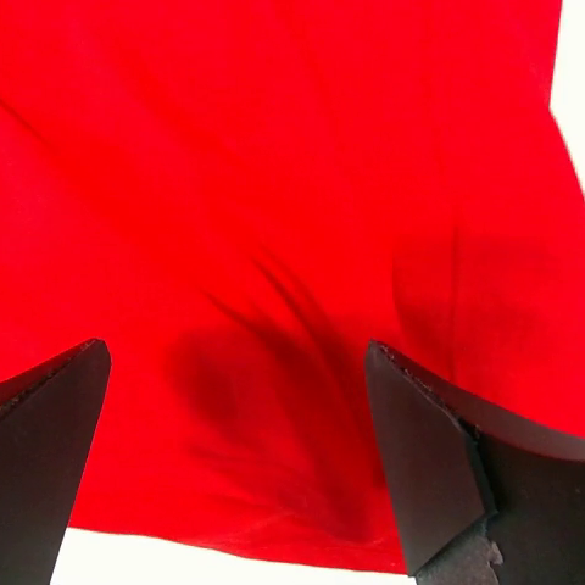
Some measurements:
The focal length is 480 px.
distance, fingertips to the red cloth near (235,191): 6.1 centimeters
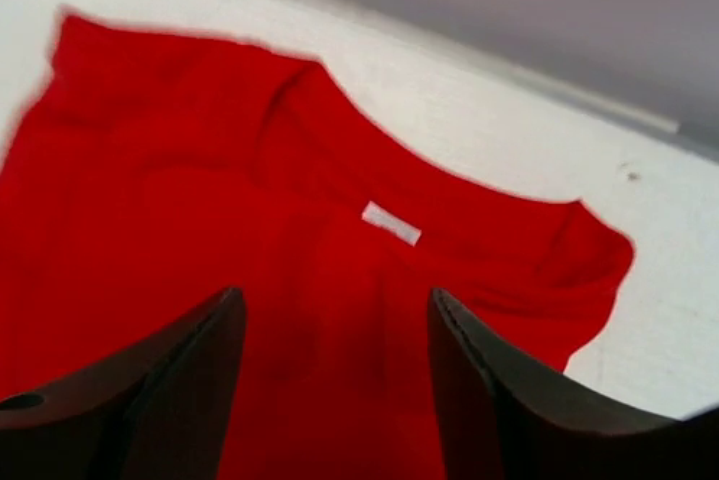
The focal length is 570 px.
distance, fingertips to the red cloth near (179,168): 10.3 centimeters
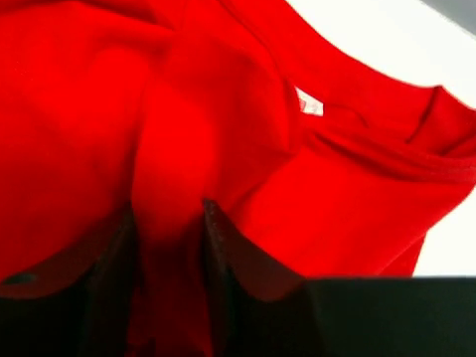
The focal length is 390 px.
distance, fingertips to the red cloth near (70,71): 6.4 centimeters
